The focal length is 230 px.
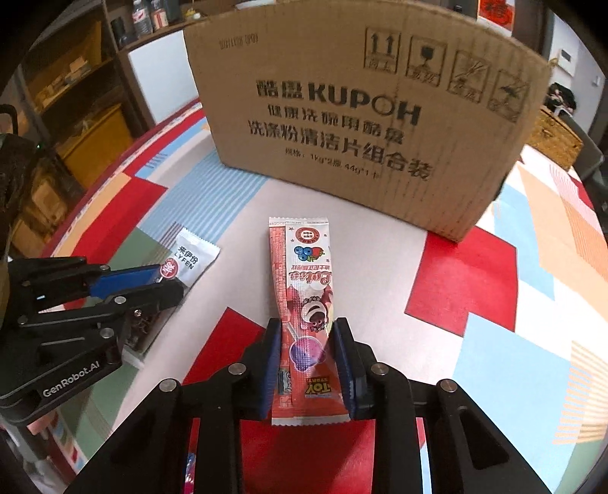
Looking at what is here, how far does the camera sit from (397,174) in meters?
0.134

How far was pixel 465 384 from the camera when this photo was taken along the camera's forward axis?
0.355 ft

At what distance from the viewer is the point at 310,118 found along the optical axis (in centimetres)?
12.8

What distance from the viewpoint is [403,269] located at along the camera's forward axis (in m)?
0.151

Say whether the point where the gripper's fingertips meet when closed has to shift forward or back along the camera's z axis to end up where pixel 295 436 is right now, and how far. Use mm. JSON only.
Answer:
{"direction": "back", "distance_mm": 24}

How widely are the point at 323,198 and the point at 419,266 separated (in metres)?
0.092

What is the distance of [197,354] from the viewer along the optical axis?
5.16 inches

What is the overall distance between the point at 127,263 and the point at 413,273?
0.784 feet

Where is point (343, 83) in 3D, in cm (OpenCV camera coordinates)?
(1.9, -9.5, 9.7)

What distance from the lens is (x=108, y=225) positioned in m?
0.198

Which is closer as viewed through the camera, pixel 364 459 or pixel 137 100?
pixel 364 459

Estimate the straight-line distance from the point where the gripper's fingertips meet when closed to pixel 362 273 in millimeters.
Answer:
51

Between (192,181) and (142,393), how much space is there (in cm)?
20.2

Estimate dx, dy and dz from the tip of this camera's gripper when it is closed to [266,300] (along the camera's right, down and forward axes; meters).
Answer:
(-0.027, -0.012, 0.018)

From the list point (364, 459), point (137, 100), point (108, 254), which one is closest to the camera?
point (364, 459)

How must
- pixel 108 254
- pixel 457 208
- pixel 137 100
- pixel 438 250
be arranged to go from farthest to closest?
pixel 137 100, pixel 108 254, pixel 438 250, pixel 457 208

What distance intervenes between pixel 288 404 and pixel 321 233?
0.316ft

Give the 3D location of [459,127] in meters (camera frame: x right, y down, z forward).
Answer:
(0.077, -0.068, 0.085)

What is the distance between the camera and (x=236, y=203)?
0.191 metres

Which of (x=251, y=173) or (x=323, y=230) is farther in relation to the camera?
(x=251, y=173)

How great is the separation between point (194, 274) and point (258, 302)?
52 mm

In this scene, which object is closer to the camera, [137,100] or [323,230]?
[323,230]

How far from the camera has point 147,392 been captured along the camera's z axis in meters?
0.116

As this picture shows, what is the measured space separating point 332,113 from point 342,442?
189mm

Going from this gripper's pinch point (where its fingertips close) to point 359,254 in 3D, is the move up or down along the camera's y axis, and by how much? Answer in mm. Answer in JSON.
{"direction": "up", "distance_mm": 42}

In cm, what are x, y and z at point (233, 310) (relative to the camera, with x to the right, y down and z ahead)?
(-4.8, 3.1, 14.5)

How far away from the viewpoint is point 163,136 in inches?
11.22
